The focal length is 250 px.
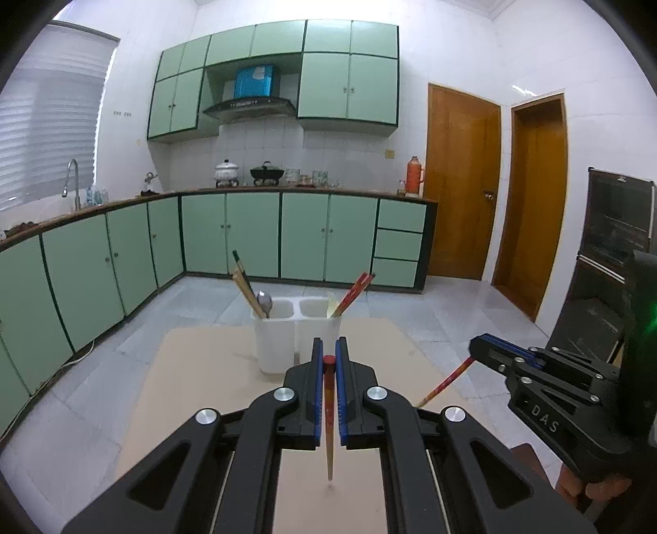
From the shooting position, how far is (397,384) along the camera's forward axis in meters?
0.420

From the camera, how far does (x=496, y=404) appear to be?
2.945 ft

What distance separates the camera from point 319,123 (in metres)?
1.776

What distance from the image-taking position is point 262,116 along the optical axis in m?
1.976

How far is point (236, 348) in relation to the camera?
0.484m

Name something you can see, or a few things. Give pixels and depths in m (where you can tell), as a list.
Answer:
- spoon [265, 304]
- dark cabinet [611, 229]
- chopstick [329, 418]
- beige table [197, 382]: 0.379 m
- white two-compartment holder [275, 345]: 0.405 m

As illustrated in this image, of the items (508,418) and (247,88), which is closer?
(508,418)

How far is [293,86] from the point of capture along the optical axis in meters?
1.874

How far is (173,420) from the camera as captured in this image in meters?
0.292

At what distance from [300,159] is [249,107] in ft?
2.329

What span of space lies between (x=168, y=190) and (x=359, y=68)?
226.6cm

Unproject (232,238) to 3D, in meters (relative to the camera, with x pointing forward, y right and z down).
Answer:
(1.932, -0.781, -0.338)

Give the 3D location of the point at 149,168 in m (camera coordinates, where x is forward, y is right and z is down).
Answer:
(1.857, -1.786, -1.109)

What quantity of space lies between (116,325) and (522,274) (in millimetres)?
3499

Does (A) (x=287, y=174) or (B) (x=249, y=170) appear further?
(B) (x=249, y=170)

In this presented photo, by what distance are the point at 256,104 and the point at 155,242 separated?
1.336 metres

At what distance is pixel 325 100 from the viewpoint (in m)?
1.571

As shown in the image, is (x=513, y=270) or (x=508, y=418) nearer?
(x=508, y=418)
